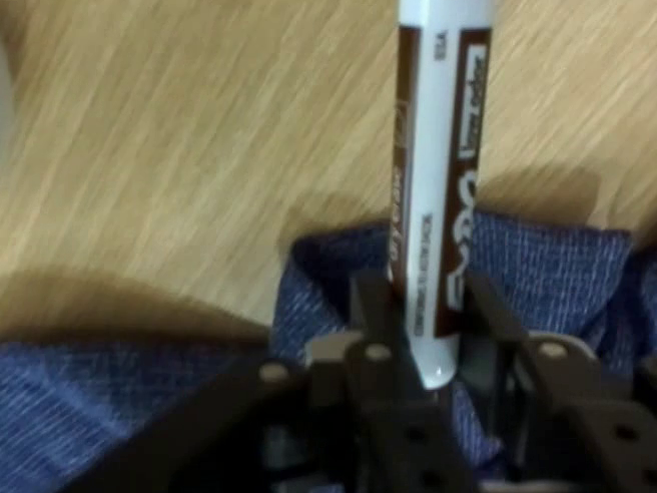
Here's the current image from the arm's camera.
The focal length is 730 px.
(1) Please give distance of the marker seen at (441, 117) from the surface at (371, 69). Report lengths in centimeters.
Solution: 11.2 centimeters
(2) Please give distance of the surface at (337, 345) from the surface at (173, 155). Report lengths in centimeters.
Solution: 13.4 centimeters
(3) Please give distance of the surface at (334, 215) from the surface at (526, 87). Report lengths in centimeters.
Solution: 7.9 centimeters
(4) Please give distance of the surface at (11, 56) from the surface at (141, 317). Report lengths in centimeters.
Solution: 10.9 centimeters
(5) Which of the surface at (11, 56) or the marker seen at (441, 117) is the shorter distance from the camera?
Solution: the marker seen at (441, 117)
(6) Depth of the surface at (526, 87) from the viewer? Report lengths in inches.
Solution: 9.7 inches
